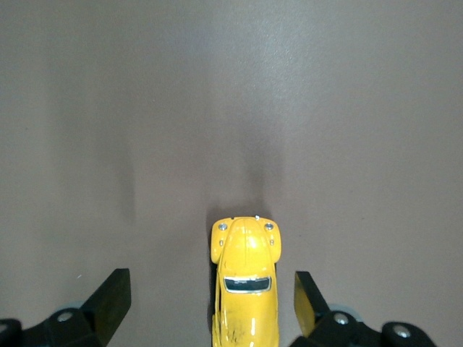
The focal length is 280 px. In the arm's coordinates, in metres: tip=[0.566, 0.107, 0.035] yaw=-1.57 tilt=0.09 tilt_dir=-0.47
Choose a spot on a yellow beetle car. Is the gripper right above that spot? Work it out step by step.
Yellow beetle car: at (244, 242)
Spot straight below the gripper: (215, 270)
Gap right in the picture ≈ 0.019 m
Gap up in the picture ≈ 0.017 m
Picture right, in the arm's axes = (cos(yaw), sin(yaw)) = (cos(-1.57), sin(-1.57)) = (0.001, -1.000)
Picture up, in the arm's axes = (-sin(yaw), cos(yaw)) = (1.000, 0.001)
Move = gap right × picture right + gap up × picture up = 0.019 × (0.001, -1.000) + 0.017 × (1.000, 0.001) = (0.017, -0.019) m
Target = tip + move = (0.566, 0.107) + (0.017, -0.019) = (0.583, 0.088) m
Distance to move = √(0.017² + (-0.019)²) = 0.025 m
Lined up (within 0.02 m)? 0.025 ≥ 0.02, so no
